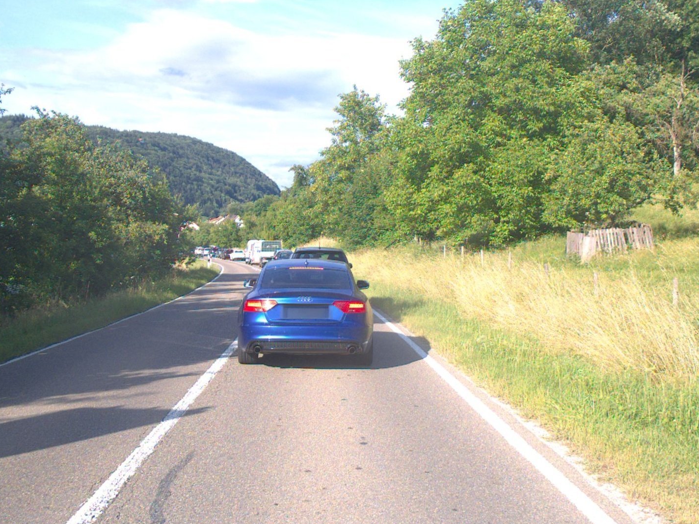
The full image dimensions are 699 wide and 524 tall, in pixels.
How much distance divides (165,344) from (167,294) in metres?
13.0

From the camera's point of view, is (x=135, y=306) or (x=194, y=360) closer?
(x=194, y=360)

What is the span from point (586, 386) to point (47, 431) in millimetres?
5504

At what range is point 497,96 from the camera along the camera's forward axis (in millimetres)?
35988

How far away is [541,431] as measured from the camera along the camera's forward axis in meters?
7.06

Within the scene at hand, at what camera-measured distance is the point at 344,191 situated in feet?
219

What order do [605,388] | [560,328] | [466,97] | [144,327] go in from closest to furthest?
[605,388], [560,328], [144,327], [466,97]

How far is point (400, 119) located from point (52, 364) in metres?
27.9

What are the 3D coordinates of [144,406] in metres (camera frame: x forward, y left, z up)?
(7.67, 1.99, -1.34)

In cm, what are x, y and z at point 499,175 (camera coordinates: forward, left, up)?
(3389, -640, 350)

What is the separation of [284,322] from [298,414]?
241 cm

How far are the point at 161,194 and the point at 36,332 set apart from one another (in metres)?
23.5

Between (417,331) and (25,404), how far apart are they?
8.87 meters

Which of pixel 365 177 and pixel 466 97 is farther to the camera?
pixel 365 177

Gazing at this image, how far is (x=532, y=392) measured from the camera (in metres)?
8.13

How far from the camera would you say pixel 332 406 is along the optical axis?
7901 millimetres

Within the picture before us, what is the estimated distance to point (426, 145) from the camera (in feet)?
119

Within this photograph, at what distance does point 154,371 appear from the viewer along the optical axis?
32.5 ft

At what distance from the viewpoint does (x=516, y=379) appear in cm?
900

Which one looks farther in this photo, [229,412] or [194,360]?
[194,360]

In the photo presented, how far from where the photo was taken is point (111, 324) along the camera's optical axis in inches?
646

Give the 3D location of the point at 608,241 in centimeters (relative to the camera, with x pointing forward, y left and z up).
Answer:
(2636, -853, 66)

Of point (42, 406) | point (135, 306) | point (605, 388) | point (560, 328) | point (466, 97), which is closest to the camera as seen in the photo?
point (42, 406)
